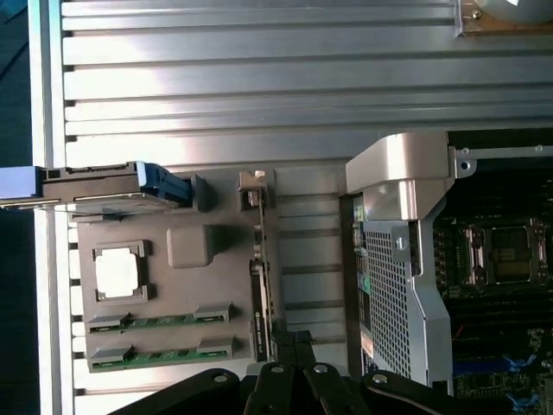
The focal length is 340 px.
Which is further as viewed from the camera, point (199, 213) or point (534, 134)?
point (199, 213)

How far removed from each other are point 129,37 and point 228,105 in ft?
0.455

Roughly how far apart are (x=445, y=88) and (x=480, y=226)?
6.48 inches

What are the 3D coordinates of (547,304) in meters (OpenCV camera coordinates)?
(0.294, 0.101, 0.365)

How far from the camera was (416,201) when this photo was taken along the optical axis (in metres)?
0.219

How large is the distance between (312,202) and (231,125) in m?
0.126

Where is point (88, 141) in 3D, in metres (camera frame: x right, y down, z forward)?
(-0.211, -0.079, 0.380)

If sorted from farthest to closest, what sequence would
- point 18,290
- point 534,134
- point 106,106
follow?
point 18,290
point 106,106
point 534,134

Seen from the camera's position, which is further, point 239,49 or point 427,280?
point 239,49

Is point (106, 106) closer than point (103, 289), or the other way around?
point (103, 289)

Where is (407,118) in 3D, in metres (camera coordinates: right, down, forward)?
(0.152, -0.108, 0.391)

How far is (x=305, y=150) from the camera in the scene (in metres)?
0.386

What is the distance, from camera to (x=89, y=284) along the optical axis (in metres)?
0.366

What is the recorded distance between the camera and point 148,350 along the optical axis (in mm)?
365

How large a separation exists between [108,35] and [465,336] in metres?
0.520

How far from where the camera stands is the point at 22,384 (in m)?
1.171

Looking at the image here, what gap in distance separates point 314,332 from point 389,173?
0.737ft

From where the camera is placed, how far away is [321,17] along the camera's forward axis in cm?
39.4

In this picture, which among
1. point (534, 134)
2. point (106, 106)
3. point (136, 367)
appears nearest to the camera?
point (534, 134)

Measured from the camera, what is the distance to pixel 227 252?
371 mm

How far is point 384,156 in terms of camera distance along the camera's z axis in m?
0.226

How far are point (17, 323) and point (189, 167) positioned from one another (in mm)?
1220

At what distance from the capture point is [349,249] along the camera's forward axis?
0.362 metres
